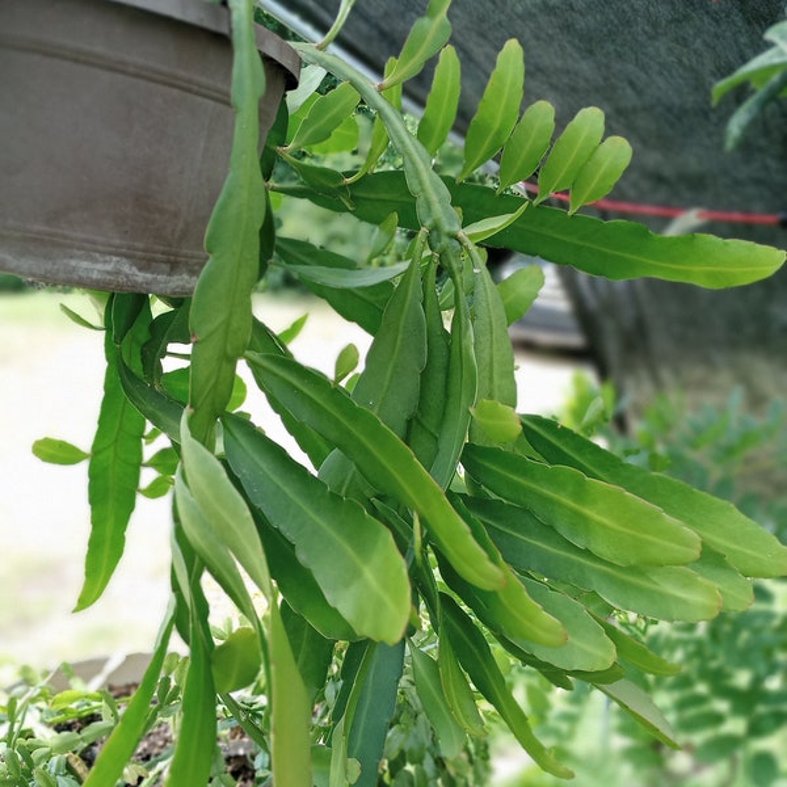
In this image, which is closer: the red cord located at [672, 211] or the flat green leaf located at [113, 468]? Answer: The flat green leaf.
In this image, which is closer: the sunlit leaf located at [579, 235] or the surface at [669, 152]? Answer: The sunlit leaf located at [579, 235].
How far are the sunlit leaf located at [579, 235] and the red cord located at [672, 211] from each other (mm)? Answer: 393 mm.
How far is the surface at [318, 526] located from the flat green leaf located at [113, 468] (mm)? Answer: 235 mm.
